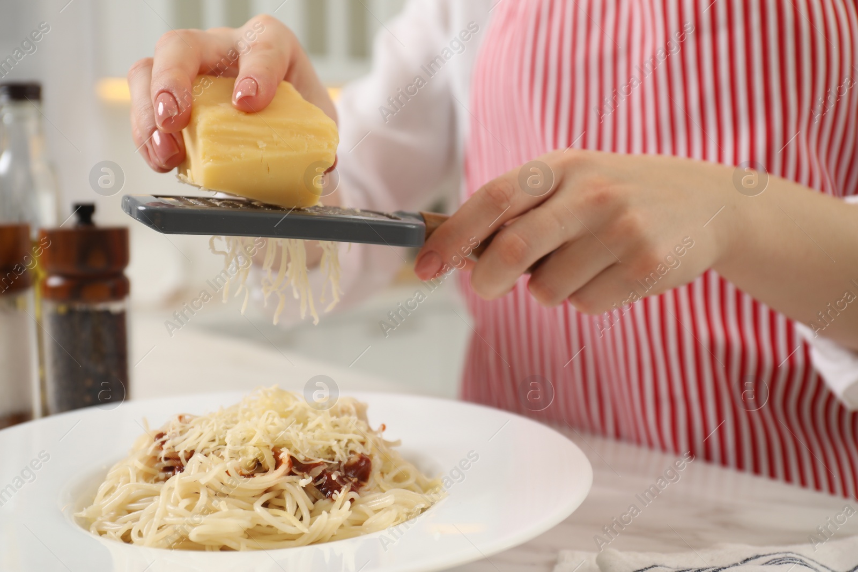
1. open gripper how much for the spice jar at (86, 314) in centimeters?
5.2cm
2. Can you estimate how far the spice jar at (86, 314) is from the wooden grinder lid at (85, 261) in centimeters?
3.5cm
3. What's the overall length of the spaghetti in centimeters?
18.8cm
4. What distance separates the wooden grinder lid at (85, 261) from the camera in centimeters?
64.7cm
5. What width must the gripper clear to close on the wooden grinder lid at (85, 261) in centimeters?
5.5cm
